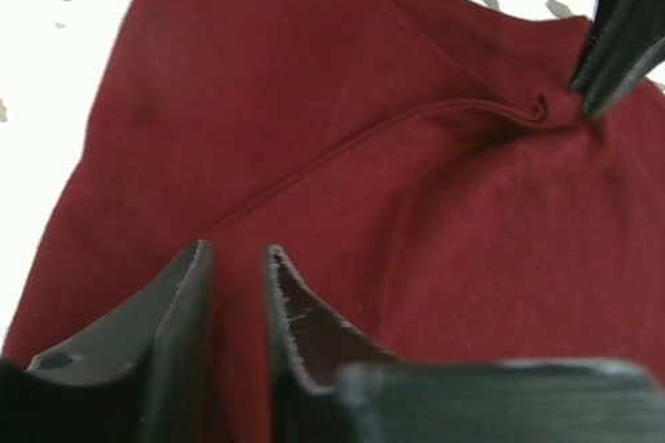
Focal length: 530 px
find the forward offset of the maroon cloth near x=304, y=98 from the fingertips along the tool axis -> 7.9 centimeters
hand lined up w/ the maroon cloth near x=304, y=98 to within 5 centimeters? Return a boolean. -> True
